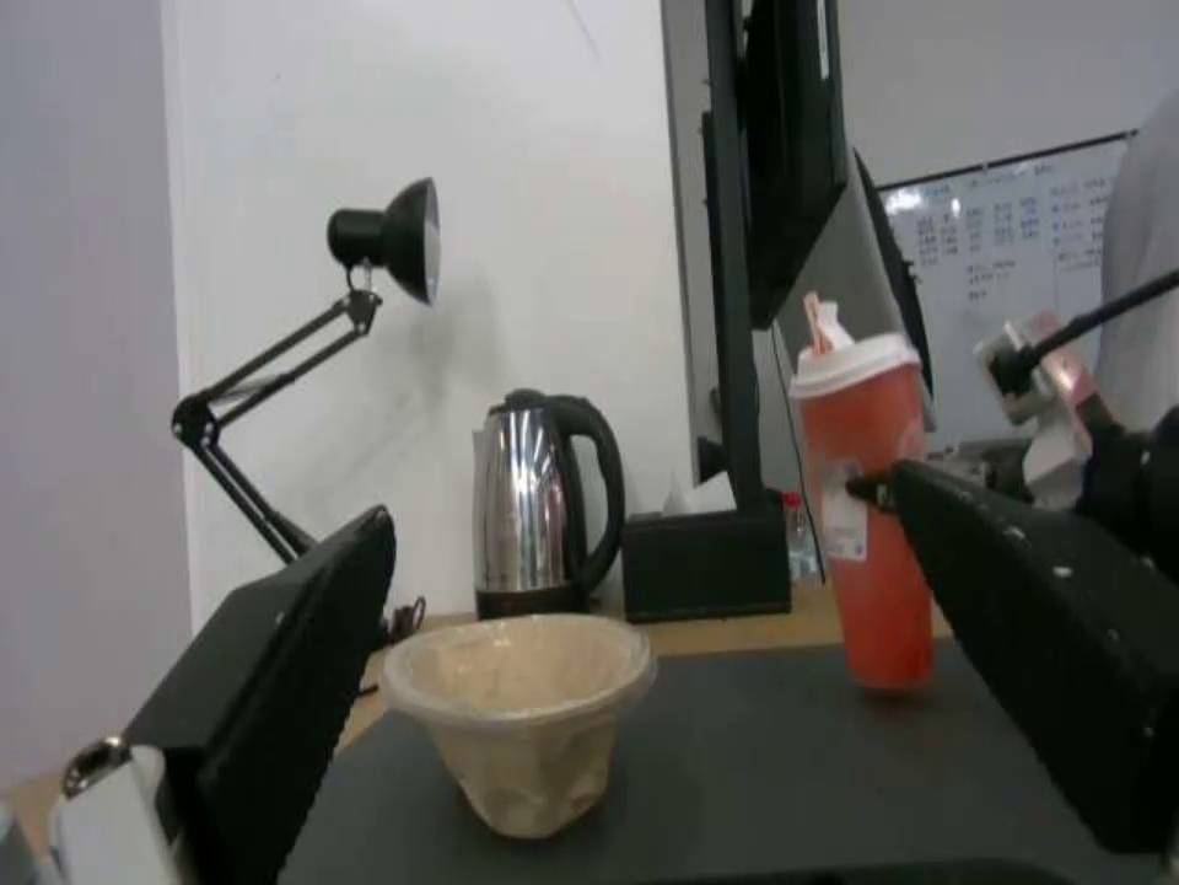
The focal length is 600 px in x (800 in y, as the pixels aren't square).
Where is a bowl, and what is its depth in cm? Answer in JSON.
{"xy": [526, 754], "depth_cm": 27.1}
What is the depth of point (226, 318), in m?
1.024
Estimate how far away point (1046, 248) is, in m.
2.465
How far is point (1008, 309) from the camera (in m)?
2.502
